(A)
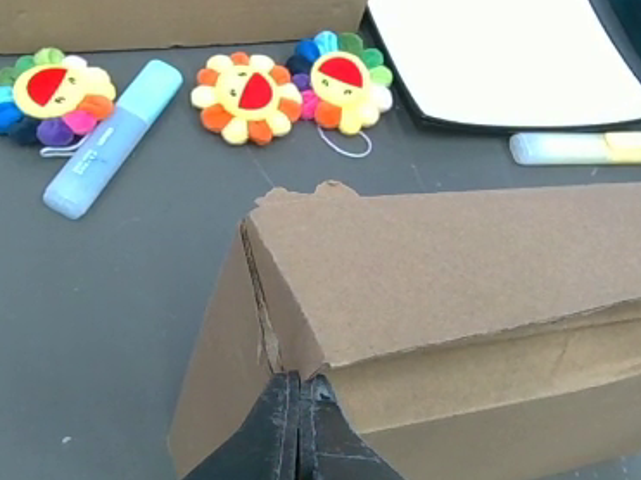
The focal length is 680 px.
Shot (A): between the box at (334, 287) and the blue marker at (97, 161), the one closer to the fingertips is the box.
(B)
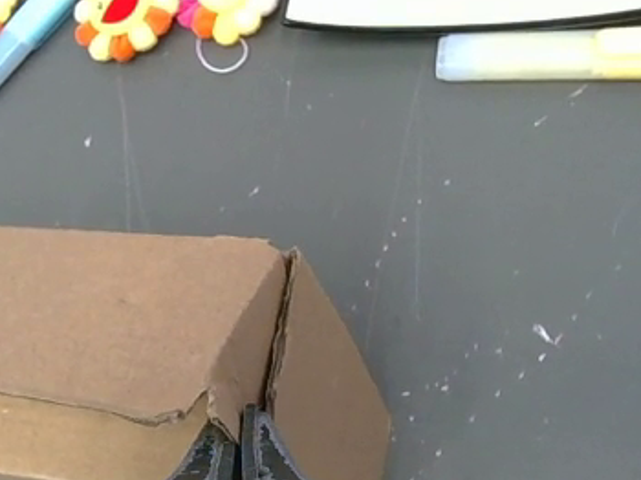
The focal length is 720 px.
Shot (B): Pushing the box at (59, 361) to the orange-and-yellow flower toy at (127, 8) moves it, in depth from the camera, farther
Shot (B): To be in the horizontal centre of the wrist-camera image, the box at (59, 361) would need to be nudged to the right.
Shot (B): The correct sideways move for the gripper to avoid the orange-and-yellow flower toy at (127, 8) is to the right.
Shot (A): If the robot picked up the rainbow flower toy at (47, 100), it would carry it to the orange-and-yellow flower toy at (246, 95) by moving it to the right in the frame.
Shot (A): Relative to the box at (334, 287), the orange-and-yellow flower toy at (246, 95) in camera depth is farther.
